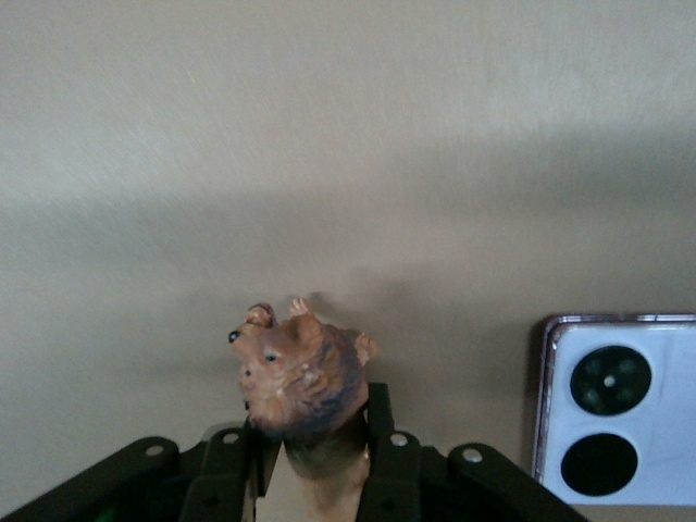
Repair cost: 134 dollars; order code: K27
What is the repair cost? 134 dollars
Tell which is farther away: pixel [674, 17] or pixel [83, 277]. Pixel [83, 277]
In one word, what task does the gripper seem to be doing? Grasping
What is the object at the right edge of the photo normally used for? It looks like a smartphone, which is normally used for calls, messages and taking photos.
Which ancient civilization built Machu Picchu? Machu Picchu was built by the Inca, in the 15th century.
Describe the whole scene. A black two-fingered gripper reaches in from the bottom, with a small orange-brown animal figurine between its fingers. Part of a pale blue phone with two round dark camera lenses is visible on the right. Behind them is a plain greyish surface with soft shadows.
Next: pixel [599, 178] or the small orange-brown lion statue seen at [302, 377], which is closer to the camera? The small orange-brown lion statue seen at [302, 377]
